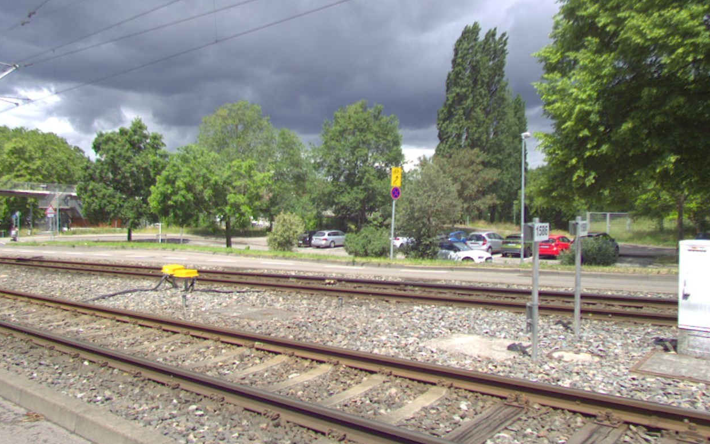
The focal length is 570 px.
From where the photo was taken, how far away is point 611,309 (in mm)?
8034

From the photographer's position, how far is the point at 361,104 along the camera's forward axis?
54.0m

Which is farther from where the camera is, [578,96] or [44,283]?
[578,96]

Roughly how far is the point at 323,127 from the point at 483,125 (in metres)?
18.5

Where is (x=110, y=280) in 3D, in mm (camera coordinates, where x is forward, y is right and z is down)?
(13730, -6057, 1410)

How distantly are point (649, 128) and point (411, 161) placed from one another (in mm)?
41495

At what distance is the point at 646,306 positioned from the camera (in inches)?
356

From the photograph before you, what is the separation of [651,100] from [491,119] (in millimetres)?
52880

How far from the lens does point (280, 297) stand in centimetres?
1019

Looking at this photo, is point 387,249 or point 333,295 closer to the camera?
point 333,295

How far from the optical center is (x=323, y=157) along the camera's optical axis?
53460 mm

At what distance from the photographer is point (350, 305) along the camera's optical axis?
30.8ft

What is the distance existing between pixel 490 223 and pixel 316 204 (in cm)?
3103

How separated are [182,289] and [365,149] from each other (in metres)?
41.8

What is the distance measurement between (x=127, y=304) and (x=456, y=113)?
176 feet

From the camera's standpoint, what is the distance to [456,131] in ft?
202

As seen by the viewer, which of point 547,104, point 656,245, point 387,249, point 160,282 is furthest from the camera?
point 656,245

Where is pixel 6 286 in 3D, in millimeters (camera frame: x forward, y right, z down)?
(13186, -8384, 1515)

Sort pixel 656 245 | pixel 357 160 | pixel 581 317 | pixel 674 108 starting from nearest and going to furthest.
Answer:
pixel 581 317, pixel 674 108, pixel 656 245, pixel 357 160

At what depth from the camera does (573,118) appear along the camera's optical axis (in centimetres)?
1537

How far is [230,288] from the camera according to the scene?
39.2 feet

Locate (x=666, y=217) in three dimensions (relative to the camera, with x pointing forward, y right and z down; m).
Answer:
(41.71, 21.82, -0.29)

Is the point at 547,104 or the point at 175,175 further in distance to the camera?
the point at 175,175
